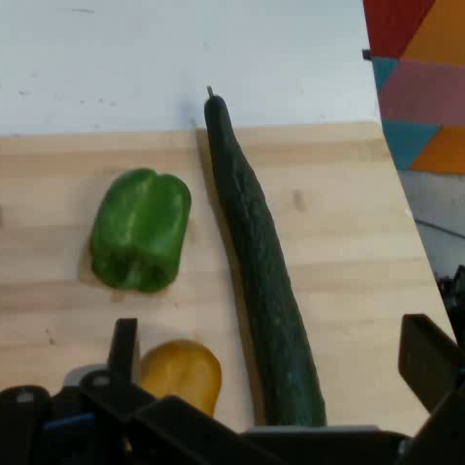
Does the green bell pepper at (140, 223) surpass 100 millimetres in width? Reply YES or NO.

NO.

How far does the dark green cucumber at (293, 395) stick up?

41 millimetres.

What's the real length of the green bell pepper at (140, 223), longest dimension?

89 millimetres.

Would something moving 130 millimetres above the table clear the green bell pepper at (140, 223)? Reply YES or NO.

YES.

